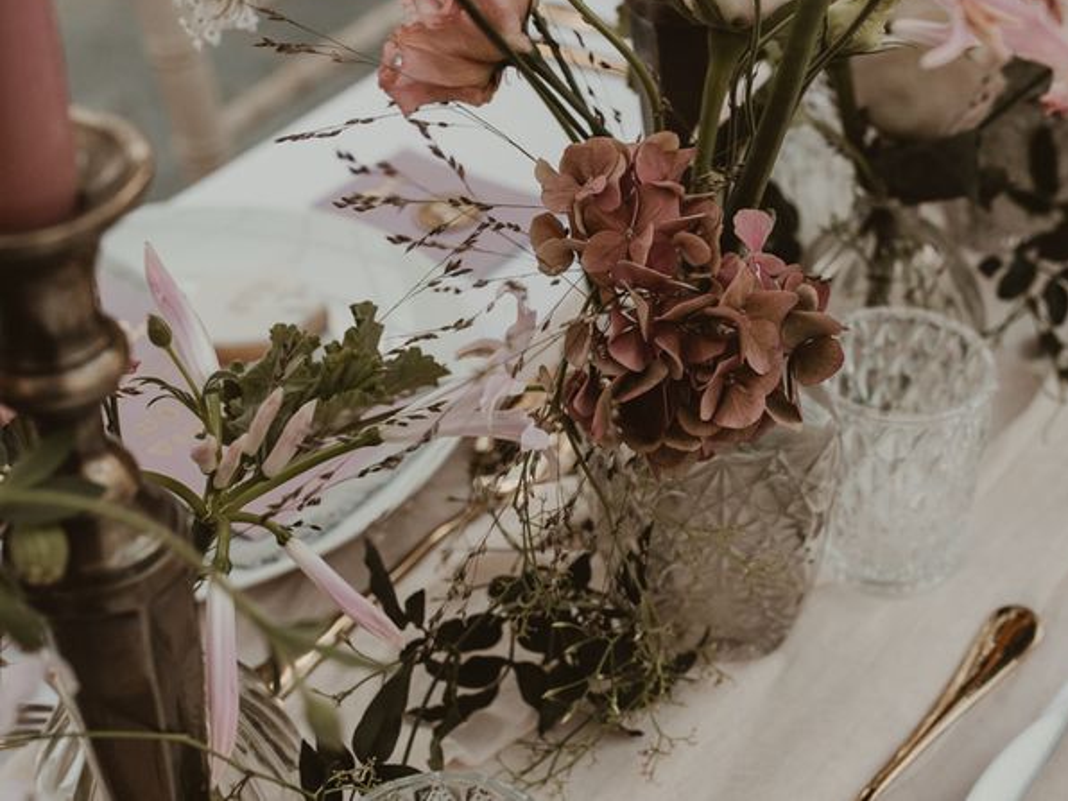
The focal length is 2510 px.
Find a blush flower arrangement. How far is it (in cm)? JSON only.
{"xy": [608, 190], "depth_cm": 68.0}
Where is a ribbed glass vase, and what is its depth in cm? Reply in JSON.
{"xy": [732, 534], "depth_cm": 75.9}
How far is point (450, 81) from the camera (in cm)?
70.6
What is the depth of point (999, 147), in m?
0.979
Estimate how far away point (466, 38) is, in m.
0.703
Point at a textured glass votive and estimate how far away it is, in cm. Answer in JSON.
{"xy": [909, 443], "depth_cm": 83.2}
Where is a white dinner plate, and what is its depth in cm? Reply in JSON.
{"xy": [327, 284], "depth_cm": 101.2}
